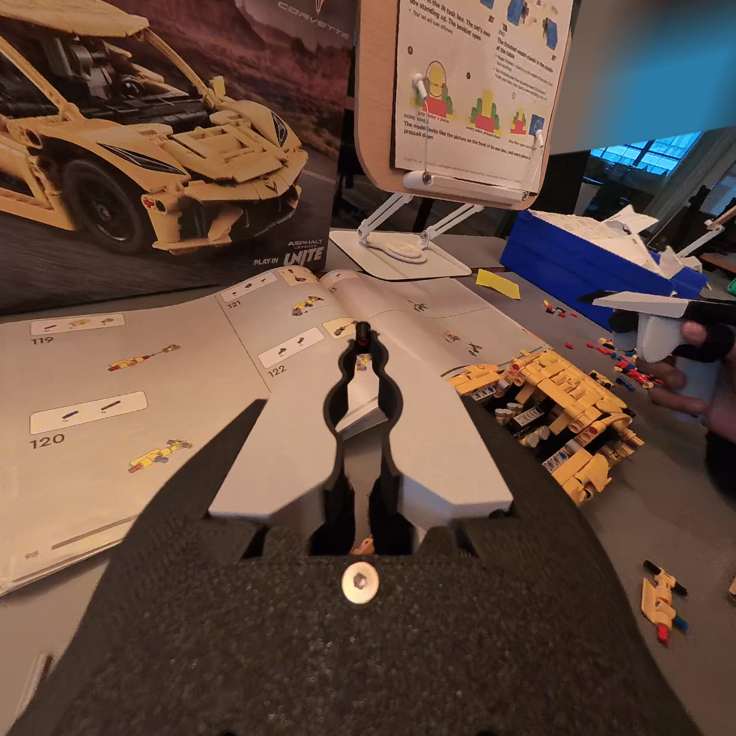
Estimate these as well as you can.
Out of the tiny black pin @ (362,330) and the half-built yellow car @ (557,418), the one further from the camera is the half-built yellow car.
The distance from the camera to the surface at (396,216) exceeds that to the open instruction booklet @ (160,381) by 107.1 inches.
The distance from the camera to the blue bin @ (577,258) is 20.5 inches.
The distance from the tiny black pin @ (362,330) to the blue bin @ (577,258) is 21.6 inches.
Comparing the surface at (31,631) with the surface at (272,16), the nearer to the camera is the surface at (31,631).
From the lens, the surface at (680,164) is about 190.8 inches away.
